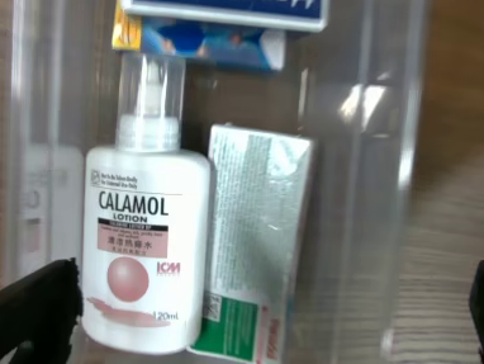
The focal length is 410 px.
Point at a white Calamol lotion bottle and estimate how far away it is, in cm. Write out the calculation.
Position in the image: (146, 206)
Endpoints: (85, 200), (208, 207)
Size in pixels = sqrt((208 - 85)^2 + (207 - 200)^2) = 123 px
Actual size: about 5.7 cm
Depth = focal length * actual size / size in pixels = 410 * 5.7 / 123 = 19.0 cm
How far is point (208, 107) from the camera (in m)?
0.23
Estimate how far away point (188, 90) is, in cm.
22.7
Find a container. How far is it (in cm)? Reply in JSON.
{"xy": [343, 93], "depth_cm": 25.2}
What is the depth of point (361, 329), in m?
0.27
